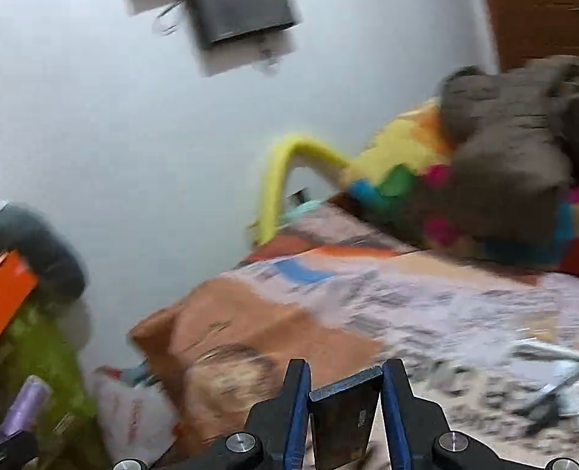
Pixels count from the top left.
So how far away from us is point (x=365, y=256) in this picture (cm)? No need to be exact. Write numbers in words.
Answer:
sixty-one centimetres
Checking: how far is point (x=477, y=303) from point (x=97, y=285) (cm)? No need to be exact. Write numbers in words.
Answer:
one hundred thirteen centimetres
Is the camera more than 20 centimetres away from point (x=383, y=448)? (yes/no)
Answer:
yes
